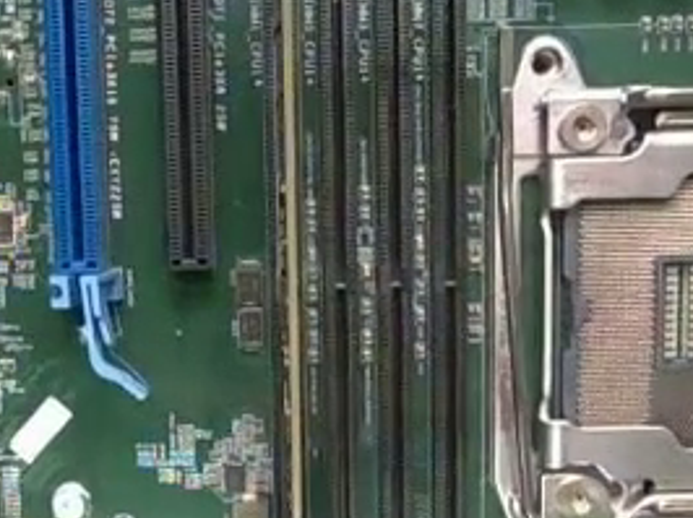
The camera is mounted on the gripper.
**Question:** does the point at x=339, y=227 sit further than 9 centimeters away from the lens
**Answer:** Yes.

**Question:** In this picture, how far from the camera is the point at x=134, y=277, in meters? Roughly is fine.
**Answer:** ~0.20 meters.

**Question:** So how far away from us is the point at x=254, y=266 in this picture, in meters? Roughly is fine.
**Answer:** ~0.20 meters.

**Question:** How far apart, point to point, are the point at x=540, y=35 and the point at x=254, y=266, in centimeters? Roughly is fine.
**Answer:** ~7 centimeters.

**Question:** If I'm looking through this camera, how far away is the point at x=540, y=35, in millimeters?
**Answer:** ~201 millimeters.

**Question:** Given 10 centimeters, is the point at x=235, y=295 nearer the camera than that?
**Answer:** No.

